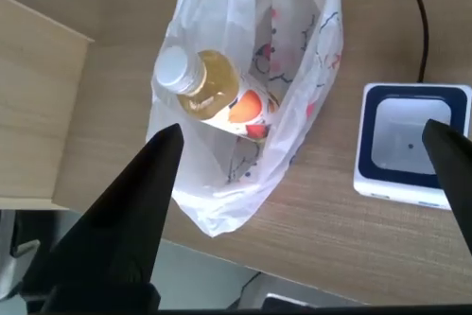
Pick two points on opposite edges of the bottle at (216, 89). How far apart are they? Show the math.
True size ≈ 6.1 cm
Endpoints: (195, 118), (234, 67)
Apparent size = sqrt((234 - 195)^2 + (118 - 67)^2) = 64 px
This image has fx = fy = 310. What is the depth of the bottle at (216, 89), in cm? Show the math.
Distance from the camera = focal length * true size / apparent size = 310 * 6.1 / 64 = 29.5 cm
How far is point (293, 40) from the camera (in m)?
0.40
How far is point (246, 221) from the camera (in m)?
0.38
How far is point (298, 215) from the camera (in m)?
0.36
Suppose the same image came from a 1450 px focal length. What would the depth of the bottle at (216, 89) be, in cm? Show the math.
Distance from the camera = focal length * true size / apparent size = 1450 * 6.1 / 64 = 138.2 cm
